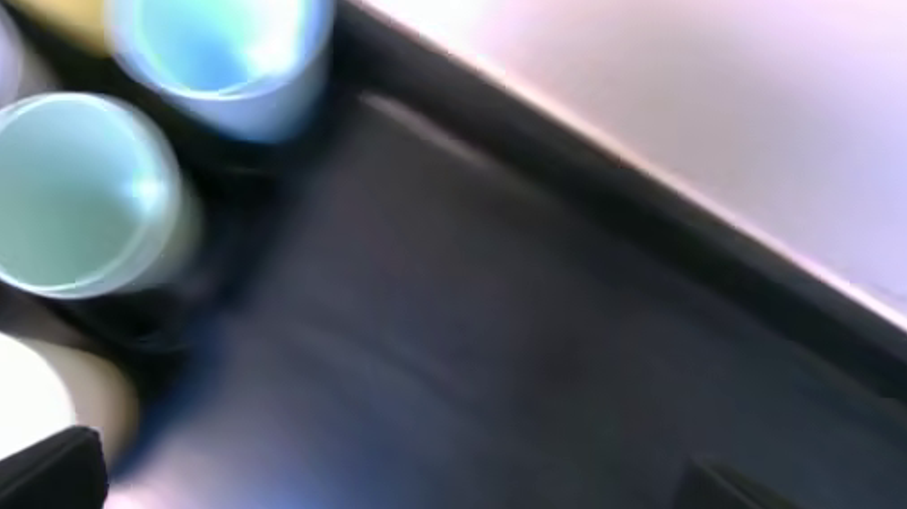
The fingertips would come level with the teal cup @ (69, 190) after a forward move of 127 mm.
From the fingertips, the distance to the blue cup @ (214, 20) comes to 201 mm.
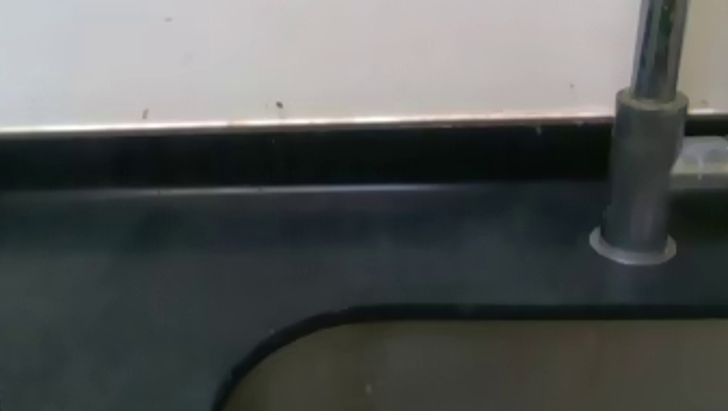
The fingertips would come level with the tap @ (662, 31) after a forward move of 281 mm.
